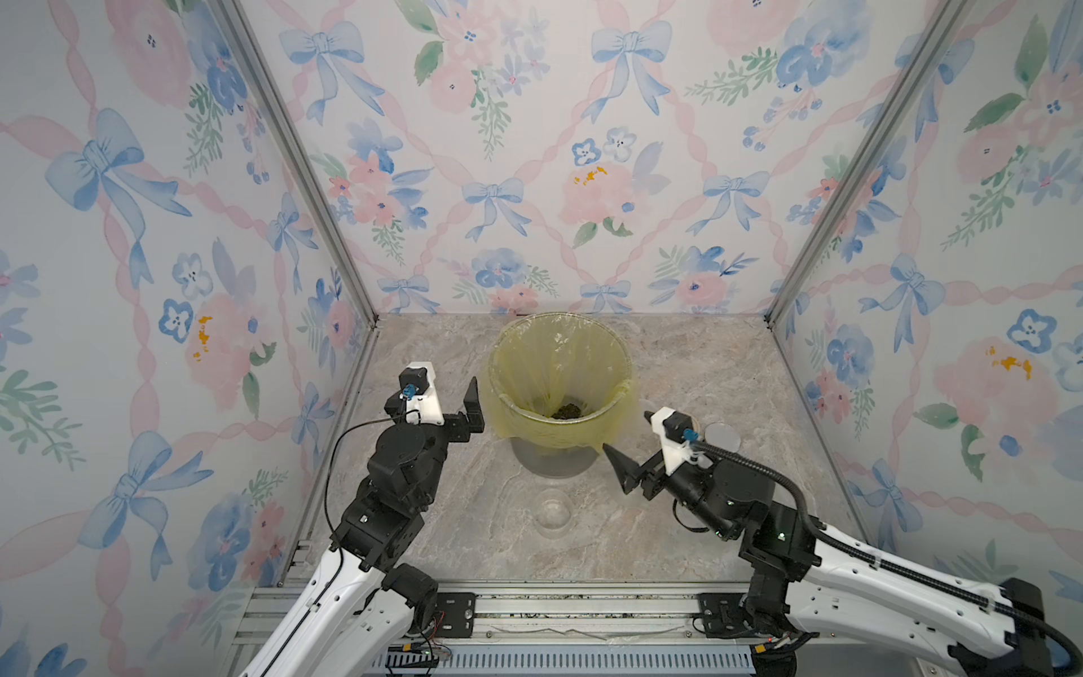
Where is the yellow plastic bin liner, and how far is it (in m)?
(575, 370), 0.896 m
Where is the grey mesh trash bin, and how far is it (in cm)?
(554, 462), 95.1 cm
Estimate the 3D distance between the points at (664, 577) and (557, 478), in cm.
28.3
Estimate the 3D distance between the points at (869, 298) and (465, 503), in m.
0.971
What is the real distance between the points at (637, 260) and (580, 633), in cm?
86.5
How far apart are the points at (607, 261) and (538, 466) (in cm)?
56.9
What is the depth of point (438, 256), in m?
1.118
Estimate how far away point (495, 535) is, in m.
0.851
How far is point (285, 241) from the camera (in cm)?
87.8
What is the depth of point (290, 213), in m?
0.903
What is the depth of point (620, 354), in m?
0.798
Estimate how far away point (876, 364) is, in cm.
89.0
